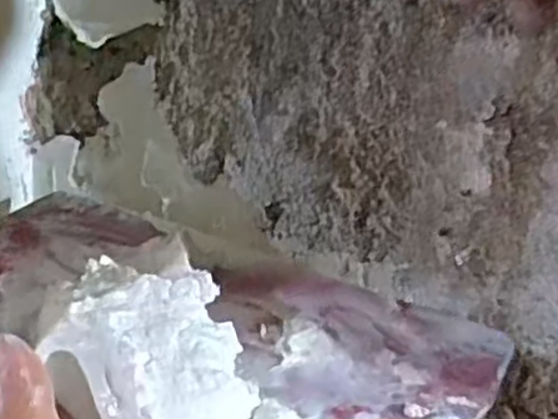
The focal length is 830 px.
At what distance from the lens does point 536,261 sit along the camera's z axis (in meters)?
0.37

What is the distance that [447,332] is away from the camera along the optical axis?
31.6 centimetres

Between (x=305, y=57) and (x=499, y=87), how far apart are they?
81 millimetres

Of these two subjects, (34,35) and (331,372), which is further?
(34,35)

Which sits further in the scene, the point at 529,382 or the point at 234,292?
the point at 529,382

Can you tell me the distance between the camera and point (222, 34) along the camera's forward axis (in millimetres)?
369

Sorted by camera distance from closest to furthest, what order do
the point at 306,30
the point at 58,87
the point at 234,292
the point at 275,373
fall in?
the point at 275,373 → the point at 234,292 → the point at 306,30 → the point at 58,87

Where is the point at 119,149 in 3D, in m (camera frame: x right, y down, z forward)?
(-0.078, -0.030, 0.402)

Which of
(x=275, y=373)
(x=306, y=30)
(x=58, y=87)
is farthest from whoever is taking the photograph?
(x=58, y=87)

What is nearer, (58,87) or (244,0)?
(244,0)

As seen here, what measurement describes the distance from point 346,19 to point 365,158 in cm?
6.0

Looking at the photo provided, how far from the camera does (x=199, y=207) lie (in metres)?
0.40

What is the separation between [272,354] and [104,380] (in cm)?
6.6

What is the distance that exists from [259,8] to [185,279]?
5.36 inches

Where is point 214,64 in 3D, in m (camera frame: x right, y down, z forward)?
(-0.029, -0.065, 0.373)

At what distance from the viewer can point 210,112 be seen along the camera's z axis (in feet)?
1.25

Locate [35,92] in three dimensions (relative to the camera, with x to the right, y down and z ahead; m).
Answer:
(-0.119, -0.057, 0.402)

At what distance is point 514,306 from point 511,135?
0.258ft

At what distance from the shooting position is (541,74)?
0.35 metres

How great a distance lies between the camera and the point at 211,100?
14.90 inches

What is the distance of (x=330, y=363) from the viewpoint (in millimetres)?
290

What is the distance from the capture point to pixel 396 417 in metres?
0.27

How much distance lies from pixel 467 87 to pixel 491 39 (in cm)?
2.1
